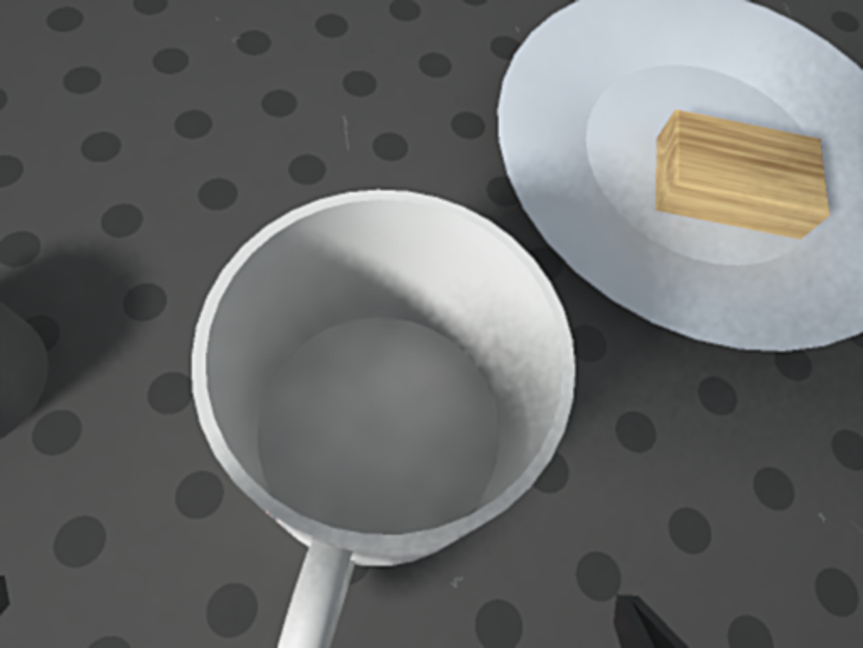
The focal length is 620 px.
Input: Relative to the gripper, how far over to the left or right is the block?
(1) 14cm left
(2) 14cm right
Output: (2) 14cm right
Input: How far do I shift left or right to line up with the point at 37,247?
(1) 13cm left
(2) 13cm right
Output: (1) 13cm left
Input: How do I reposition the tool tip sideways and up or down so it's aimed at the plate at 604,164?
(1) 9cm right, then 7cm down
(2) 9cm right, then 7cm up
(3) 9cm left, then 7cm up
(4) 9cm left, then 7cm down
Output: (2) 9cm right, then 7cm up
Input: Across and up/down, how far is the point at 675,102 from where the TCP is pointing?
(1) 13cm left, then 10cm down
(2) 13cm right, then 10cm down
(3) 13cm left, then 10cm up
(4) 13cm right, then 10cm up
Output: (4) 13cm right, then 10cm up
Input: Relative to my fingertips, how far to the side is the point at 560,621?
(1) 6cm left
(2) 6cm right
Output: (2) 6cm right
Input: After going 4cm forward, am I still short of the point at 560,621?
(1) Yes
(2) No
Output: (1) Yes
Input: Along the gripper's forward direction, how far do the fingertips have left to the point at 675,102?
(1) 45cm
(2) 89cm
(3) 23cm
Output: (3) 23cm
